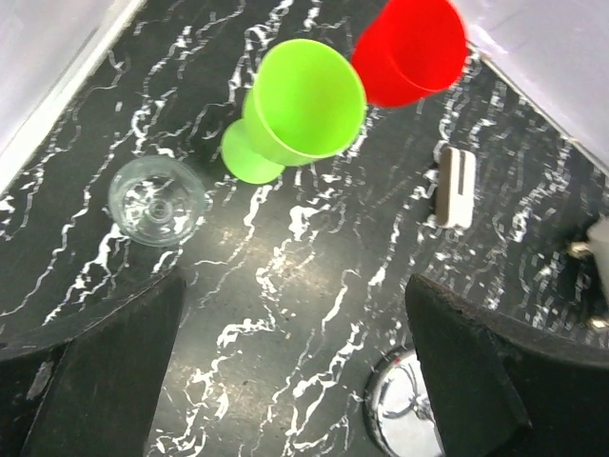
Operator: Tell the distance of the fingers tips to the lime-green plastic cup seen at (305, 102). Use centimeters.
Robot: ~20.6 cm
